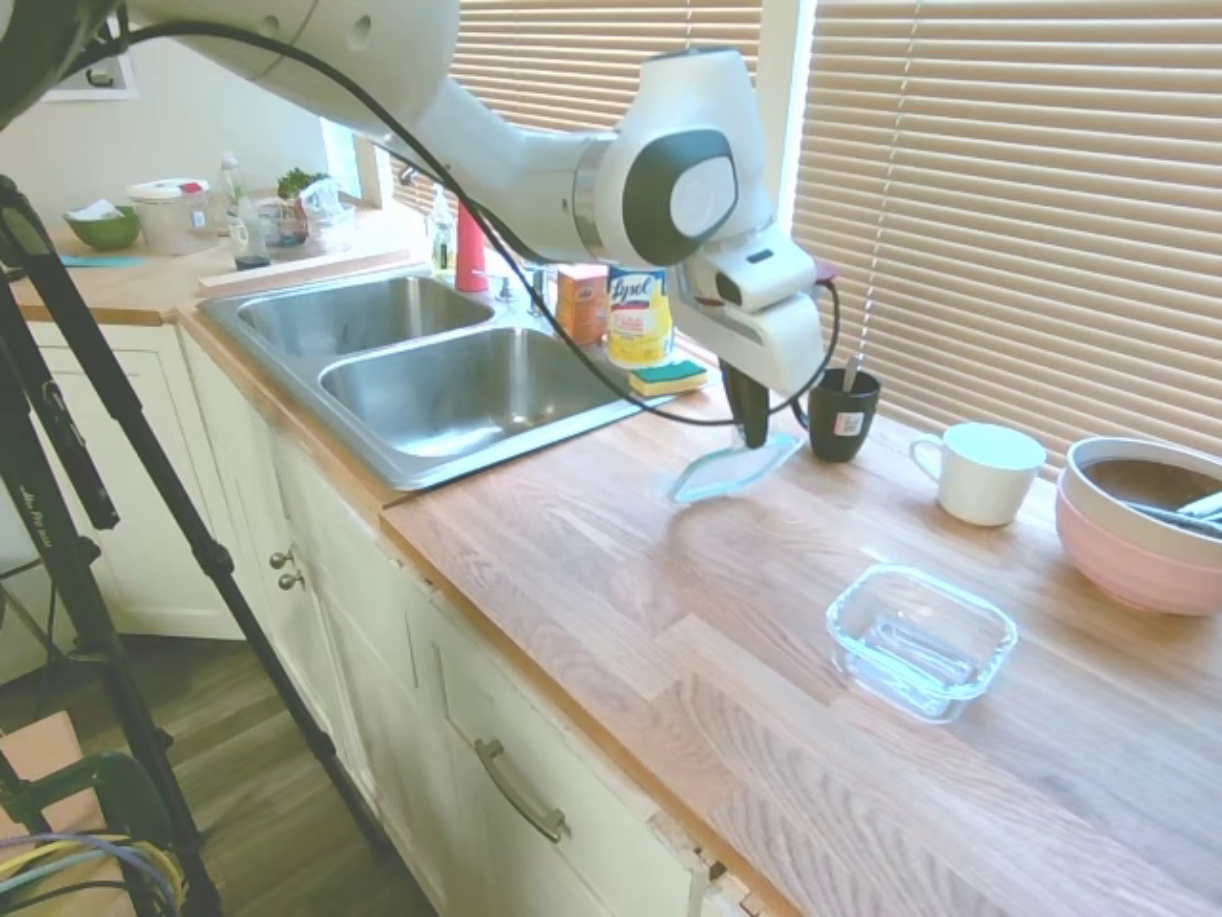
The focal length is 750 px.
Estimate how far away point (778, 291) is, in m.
0.558
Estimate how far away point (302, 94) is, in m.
0.350
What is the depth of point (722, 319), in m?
0.650
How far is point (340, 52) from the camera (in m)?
0.326
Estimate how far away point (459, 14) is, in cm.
35.3
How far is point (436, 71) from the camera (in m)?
0.357
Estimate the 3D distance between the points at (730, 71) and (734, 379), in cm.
26.2
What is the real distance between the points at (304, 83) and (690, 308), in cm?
41.7
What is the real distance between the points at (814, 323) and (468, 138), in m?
0.284
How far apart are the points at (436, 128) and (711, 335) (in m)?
0.303
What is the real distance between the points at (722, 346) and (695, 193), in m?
0.190
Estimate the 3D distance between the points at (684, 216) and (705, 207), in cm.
2.1
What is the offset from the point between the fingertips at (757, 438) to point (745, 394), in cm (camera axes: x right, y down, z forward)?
-2.0, -3.9, -4.7
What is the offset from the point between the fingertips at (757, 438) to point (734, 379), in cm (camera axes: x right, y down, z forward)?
-2.9, -5.4, -3.9
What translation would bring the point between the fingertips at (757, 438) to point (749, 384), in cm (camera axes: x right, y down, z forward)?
-1.9, -4.6, -6.1
